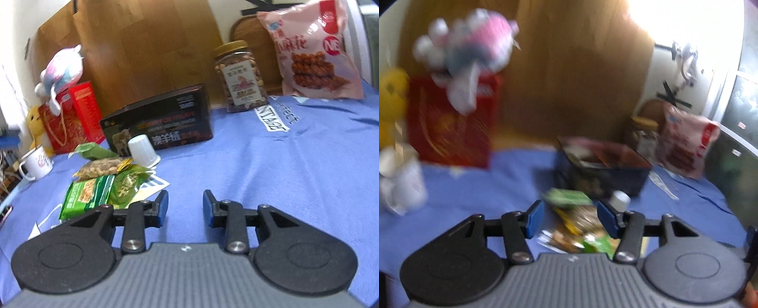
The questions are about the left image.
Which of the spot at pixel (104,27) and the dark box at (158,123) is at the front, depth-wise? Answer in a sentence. The dark box at (158,123) is nearer the lens.
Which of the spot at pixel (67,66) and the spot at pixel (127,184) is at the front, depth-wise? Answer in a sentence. The spot at pixel (127,184) is nearer the lens.
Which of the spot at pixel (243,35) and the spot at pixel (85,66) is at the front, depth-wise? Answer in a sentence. The spot at pixel (243,35) is nearer the lens.
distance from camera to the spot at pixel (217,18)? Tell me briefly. 14.3 inches.
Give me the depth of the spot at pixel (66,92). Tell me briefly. Somewhere near 15.7 inches.
